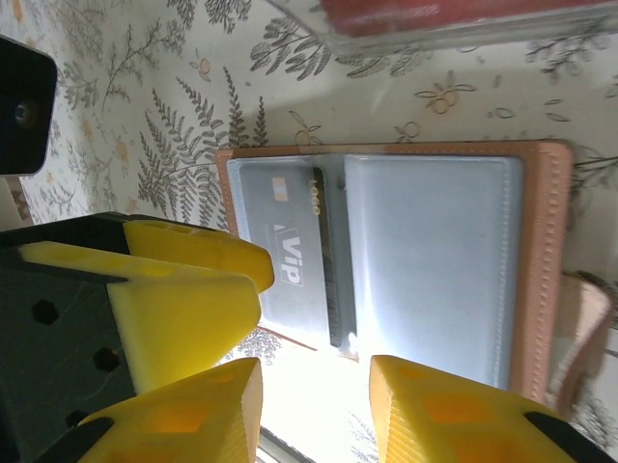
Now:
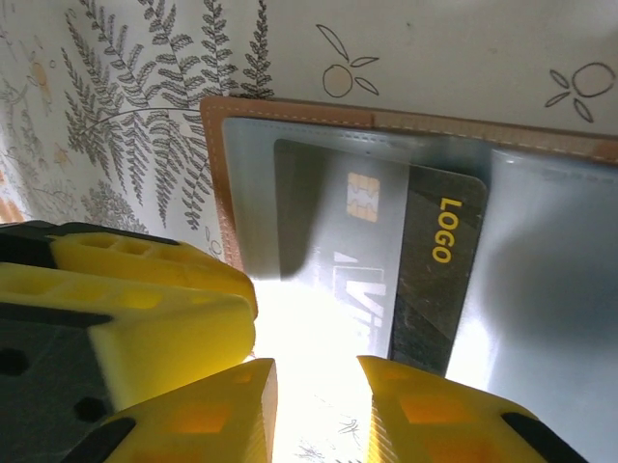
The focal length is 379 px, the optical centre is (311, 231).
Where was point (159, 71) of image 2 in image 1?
[203, 142]
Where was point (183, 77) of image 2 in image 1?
[218, 144]
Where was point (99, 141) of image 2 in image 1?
[161, 190]
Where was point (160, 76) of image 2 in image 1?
[204, 144]
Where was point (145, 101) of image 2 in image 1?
[193, 161]
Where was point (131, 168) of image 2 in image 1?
[182, 207]
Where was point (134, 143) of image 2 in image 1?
[185, 189]
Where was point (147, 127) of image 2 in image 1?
[194, 177]
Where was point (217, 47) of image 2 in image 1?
[237, 125]
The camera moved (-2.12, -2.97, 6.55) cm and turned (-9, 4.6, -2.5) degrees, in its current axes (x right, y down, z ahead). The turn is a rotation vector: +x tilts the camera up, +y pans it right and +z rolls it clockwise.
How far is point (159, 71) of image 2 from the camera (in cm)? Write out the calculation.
In image 1: (203, 142)
Lens distortion: small
Without the rotation = (203, 142) rotated by (9, -4.6, 2.5) degrees = (168, 67)
Disparity in x = 168 − 159 = 9 px, too small to triangulate
Depth ≈ 13.3 cm
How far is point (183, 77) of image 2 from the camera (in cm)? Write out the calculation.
In image 1: (218, 144)
Lens distortion: small
Without the rotation = (218, 144) rotated by (9, -4.6, 2.5) degrees = (185, 70)
Disparity in y = 70 − 77 = -7 px, too small to triangulate
Depth ≈ 12.6 cm
